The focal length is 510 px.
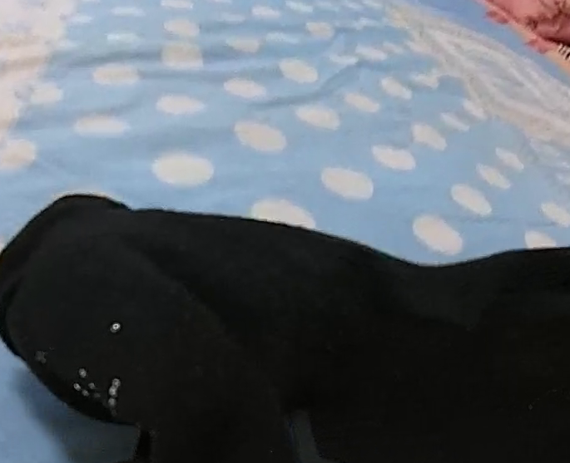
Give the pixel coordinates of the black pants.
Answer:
(324, 328)

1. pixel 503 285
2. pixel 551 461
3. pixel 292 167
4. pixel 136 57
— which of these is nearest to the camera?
pixel 551 461

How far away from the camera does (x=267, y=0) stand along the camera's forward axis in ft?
1.75

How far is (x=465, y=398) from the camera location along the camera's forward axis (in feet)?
0.51

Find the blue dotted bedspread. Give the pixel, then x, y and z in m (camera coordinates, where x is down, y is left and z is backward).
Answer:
(241,62), at (-0.132, 0.031, -0.382)

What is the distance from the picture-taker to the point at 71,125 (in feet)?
0.86

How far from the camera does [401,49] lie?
1.737ft

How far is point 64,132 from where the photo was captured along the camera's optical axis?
25.6 centimetres

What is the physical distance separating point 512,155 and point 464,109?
68 millimetres

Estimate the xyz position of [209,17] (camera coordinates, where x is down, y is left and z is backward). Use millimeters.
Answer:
(-203, 66, -448)

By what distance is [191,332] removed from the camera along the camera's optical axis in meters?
0.11

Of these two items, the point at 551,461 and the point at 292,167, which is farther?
the point at 292,167

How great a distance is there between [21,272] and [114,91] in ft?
0.66

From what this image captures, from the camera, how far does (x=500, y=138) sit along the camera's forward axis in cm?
43.9

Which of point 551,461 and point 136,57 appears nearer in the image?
point 551,461

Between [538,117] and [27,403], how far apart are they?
22.98 inches

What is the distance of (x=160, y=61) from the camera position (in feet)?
1.15

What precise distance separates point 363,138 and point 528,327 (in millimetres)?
203

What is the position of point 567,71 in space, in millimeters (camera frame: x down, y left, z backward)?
(-309, -525, -810)
